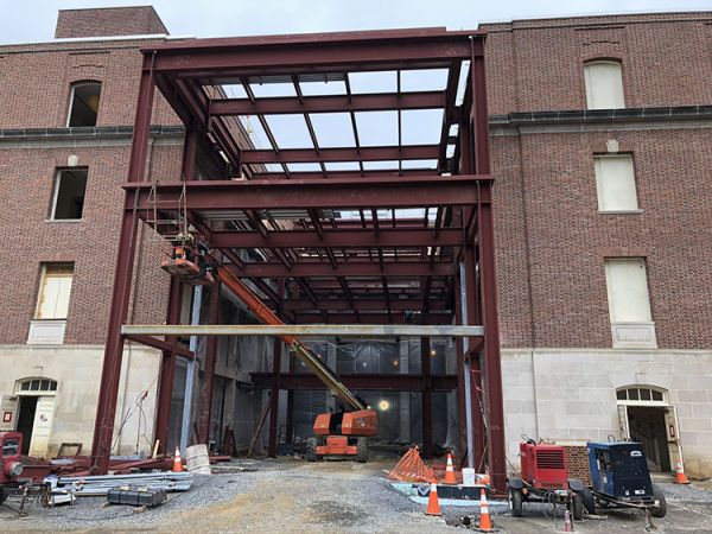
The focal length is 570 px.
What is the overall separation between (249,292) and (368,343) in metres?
22.6

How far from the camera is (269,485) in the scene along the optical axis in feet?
42.4

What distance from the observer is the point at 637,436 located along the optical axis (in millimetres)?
18719

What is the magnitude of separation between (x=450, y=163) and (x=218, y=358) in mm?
12951

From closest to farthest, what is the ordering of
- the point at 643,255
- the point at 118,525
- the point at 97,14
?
the point at 118,525 → the point at 643,255 → the point at 97,14

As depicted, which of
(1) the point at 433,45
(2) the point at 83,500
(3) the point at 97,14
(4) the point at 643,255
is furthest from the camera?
(3) the point at 97,14

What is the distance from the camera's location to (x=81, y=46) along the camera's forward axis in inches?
892

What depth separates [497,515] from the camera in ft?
36.1

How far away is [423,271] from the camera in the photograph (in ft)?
70.1

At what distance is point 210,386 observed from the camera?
19.9 meters

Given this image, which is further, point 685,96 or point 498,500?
point 685,96

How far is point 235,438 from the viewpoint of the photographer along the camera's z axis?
91.0 feet

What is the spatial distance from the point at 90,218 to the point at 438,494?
15534mm

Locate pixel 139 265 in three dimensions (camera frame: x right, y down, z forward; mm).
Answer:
(-7459, -61, 19531)

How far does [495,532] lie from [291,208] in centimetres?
885

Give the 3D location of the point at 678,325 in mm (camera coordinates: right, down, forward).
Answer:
(10049, 1832, 17688)

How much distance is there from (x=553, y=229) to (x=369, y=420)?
1100 centimetres

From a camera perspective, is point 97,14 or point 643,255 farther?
point 97,14

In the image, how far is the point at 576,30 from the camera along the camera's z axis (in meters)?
20.7

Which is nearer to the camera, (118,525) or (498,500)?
(118,525)

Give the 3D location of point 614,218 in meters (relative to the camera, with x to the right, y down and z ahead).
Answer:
(8.53, -1.59, 18.73)

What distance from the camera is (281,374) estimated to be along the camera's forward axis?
91.4 feet

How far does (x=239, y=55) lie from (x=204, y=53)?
3.15ft
